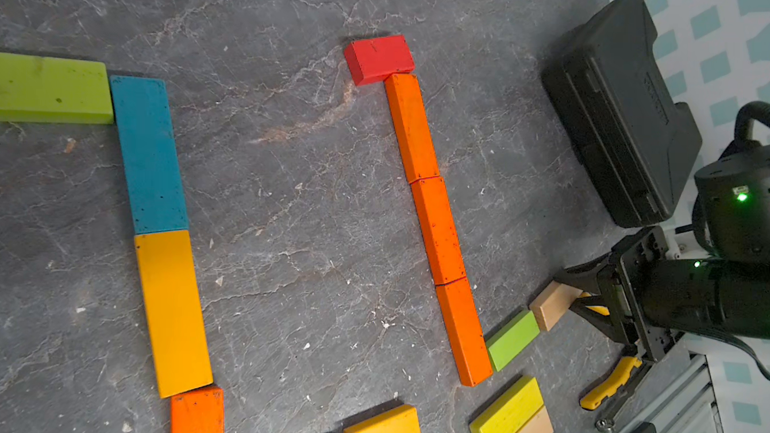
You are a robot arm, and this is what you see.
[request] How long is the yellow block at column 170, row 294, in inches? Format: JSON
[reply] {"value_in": 3.5}
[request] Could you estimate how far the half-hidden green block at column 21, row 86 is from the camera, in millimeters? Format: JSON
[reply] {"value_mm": 204}
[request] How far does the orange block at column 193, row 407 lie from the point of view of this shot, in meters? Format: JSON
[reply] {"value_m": 0.227}
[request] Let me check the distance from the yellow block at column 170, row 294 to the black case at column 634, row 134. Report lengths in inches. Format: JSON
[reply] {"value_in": 20.0}
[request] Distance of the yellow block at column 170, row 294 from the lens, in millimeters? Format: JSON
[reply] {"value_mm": 228}
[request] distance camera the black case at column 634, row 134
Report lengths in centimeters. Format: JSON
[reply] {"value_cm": 44.8}
